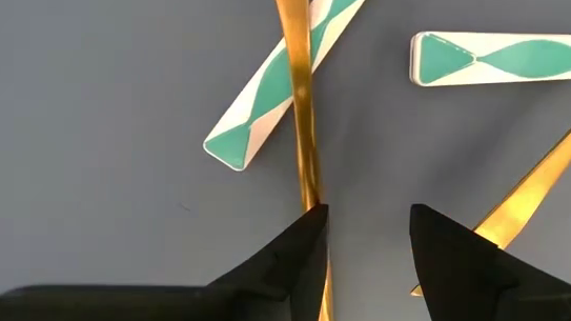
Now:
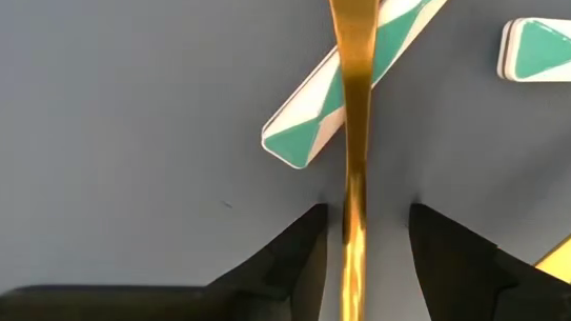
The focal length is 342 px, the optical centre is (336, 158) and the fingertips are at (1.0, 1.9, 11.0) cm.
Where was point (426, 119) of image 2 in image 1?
[355, 119]
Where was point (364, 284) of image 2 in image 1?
[330, 280]
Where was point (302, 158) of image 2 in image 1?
[240, 160]
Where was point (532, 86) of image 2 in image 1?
[440, 89]
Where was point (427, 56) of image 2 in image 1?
[348, 64]
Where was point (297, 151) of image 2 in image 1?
[235, 153]
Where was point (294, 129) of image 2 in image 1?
[229, 133]
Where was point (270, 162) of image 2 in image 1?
[217, 164]
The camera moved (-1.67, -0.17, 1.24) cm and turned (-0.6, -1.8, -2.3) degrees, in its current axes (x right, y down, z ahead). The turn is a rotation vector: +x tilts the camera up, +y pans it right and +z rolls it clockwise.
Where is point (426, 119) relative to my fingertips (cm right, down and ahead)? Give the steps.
Same point in image 1: (355, 119)
Lens distortion: small
Without the rotation = (355, 119) rotated by (0.6, 1.8, 2.3) degrees = (367, 116)
Disparity in x = 367 - 426 = -59 px
Pixels from centre = 367 - 336 = 31 px
Depth = (focal length · move right - pixels from centre · move ahead) / disparity = (342 · (-1.67) - 31 · 1.24) / (-59) = (-571.14 - 38.44) / (-59) = -609.58 / (-59) = 10.3 cm
Right of the camera = (x - centre x) · depth / focal length = (426 - 336) · 10.3 / 342 = 2.7 cm
Down from the camera = (y - centre y) · depth / focal length = (119 - 158) · 10.3 / 342 = -1.2 cm
From the fingertips = (right, down, depth) - fingertips = (2.7, -1.2, 10.3) - (1.0, 1.9, 11.0) = (1.7, -3.1, -0.7) cm
Is that point where the fingertips would close? no
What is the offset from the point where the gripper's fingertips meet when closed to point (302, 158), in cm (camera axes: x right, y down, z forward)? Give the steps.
Same point in image 1: (240, 160)
Lens distortion: small
Without the rotation = (240, 160) rotated by (0.6, 1.8, 2.3) degrees = (252, 153)
Disparity in x = 252 - 302 = -50 px
Pixels from centre = 252 - 336 = -84 px
Depth = (focal length · move right - pixels from centre · move ahead) / disparity = (342 · (-1.67) - (-84) · 1.24) / (-50) = (-571.14 - (-104.16)) / (-50) = -466.98 / (-50) = 9.3 cm
Right of the camera = (x - centre x) · depth / focal length = (302 - 336) · 9.3 / 342 = -0.9 cm
Down from the camera = (y - centre y) · depth / focal length = (158 - 158) · 9.3 / 342 = 0.0 cm
From the fingertips = (right, down, depth) - fingertips = (-0.9, 0.0, 9.3) - (1.0, 1.9, 11.0) = (-1.9, -1.9, -1.7) cm
Is that point where the fingertips would close? no
